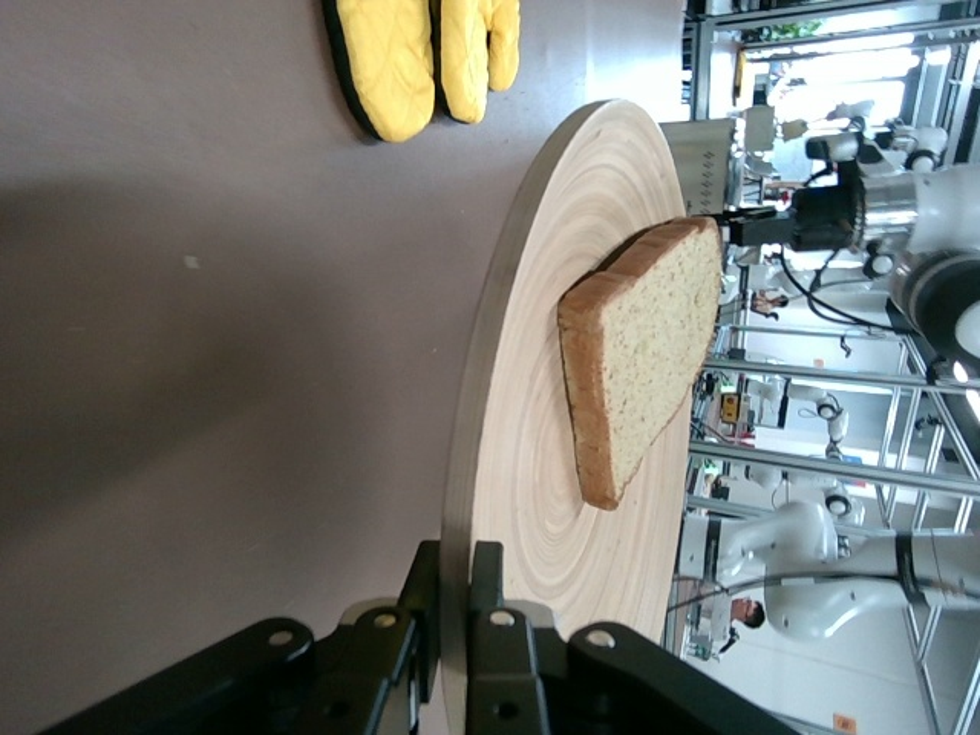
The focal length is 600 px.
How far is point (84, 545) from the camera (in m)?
0.237
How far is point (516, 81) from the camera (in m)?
0.575
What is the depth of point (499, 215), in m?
0.566
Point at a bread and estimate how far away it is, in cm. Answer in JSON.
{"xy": [637, 322], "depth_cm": 26.1}
